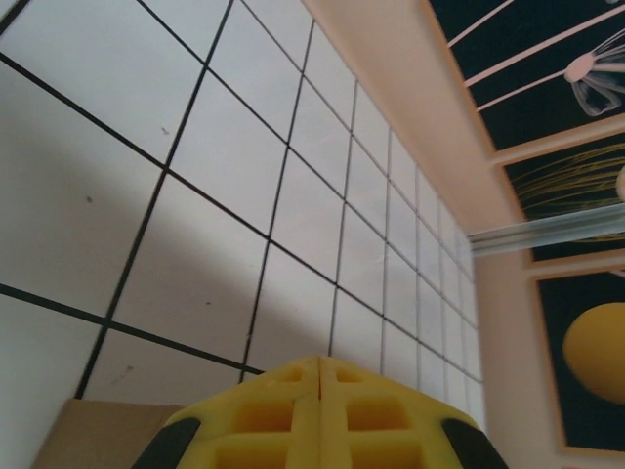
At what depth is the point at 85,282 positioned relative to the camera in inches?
7.55

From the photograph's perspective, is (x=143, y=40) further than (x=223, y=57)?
No

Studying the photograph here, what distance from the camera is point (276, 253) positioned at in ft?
1.035

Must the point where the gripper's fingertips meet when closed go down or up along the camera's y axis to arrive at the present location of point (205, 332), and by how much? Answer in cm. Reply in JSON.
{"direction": "down", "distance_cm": 2.6}

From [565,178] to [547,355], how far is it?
33.3 centimetres

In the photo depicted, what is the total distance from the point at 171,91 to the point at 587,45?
20.43 inches

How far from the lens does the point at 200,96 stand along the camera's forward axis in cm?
28.1

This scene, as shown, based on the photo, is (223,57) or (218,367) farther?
(223,57)

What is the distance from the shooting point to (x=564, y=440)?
653 mm

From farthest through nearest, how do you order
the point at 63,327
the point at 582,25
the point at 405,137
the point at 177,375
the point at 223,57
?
the point at 405,137 → the point at 582,25 → the point at 223,57 → the point at 177,375 → the point at 63,327

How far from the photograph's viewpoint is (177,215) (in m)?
0.245

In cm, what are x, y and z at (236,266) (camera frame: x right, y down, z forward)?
(-5.3, 2.1, 27.6)

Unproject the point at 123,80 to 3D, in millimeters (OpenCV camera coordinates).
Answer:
(-113, -94, 232)

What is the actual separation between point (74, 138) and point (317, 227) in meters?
0.219

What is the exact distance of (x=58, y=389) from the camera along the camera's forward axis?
173mm

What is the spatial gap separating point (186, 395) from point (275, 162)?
0.199 m

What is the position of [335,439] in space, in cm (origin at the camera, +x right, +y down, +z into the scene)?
(0.4, 3.1, 5.9)

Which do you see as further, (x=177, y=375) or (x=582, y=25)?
(x=582, y=25)

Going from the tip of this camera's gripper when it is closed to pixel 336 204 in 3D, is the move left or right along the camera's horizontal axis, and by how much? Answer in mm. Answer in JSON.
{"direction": "right", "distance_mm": 26}

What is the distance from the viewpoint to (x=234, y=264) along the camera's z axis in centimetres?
27.6

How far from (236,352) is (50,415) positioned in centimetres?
11.3

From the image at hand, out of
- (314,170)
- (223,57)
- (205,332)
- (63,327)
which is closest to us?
(63,327)

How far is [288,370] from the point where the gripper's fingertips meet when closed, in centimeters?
1.3

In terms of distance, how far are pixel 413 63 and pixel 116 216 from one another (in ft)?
1.531

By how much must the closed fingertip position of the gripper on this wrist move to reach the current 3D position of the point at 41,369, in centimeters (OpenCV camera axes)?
(-12.1, 2.5, 7.6)

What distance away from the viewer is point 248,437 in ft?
0.195

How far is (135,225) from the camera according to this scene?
0.721ft
